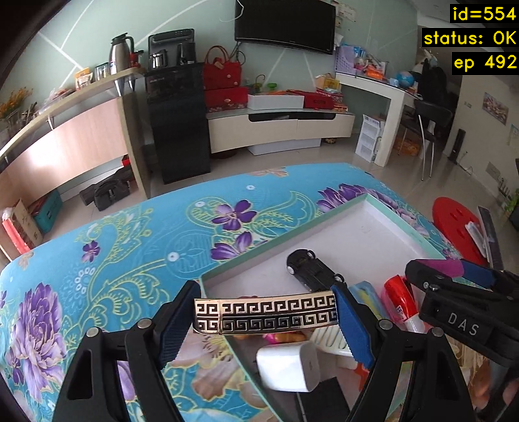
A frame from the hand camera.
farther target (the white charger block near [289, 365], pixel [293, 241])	Pixel [293, 241].
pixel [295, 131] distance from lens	135.0 cm.
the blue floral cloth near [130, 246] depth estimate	24.5 cm.
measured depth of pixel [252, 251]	22.6 cm.
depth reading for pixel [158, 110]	82.5 cm.
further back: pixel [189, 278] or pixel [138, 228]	Pixel [138, 228].
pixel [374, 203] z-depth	30.0 cm.
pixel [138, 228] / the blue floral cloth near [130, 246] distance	3.6 cm.
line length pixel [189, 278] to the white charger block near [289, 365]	15.5 cm.
